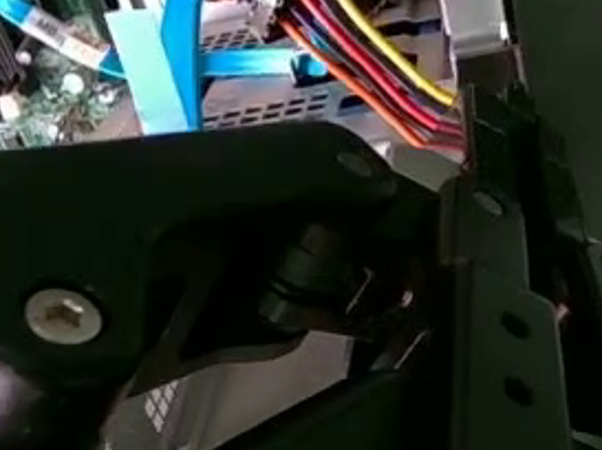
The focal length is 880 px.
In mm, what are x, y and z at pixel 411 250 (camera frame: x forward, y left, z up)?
(117, -15, -3)

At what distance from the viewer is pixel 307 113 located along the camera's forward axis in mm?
244

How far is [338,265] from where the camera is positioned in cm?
11.3

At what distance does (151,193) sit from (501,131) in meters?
0.07

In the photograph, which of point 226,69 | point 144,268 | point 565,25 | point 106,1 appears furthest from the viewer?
point 106,1

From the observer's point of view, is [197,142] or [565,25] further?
[565,25]

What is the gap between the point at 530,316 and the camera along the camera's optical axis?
0.09 metres

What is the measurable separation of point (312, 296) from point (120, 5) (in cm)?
26.0

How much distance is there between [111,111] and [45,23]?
0.228 ft

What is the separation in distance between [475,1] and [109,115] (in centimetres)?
22.2

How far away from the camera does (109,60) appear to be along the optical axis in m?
0.29

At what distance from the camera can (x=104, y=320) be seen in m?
0.08

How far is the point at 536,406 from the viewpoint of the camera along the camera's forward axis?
8.1cm

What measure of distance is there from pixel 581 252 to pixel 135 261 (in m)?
0.07

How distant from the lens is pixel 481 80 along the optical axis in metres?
0.17

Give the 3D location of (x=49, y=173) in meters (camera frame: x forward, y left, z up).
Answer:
(0.090, 0.024, 0.005)

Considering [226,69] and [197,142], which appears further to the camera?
[226,69]

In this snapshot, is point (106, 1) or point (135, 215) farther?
point (106, 1)

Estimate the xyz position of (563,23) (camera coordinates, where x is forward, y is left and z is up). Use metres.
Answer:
(0.158, -0.049, 0.038)

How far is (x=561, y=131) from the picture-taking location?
169mm

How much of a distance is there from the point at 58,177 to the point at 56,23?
8.53 inches

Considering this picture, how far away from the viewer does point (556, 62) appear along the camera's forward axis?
0.16m

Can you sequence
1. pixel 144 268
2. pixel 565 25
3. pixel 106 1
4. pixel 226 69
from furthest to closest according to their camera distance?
pixel 106 1
pixel 226 69
pixel 565 25
pixel 144 268
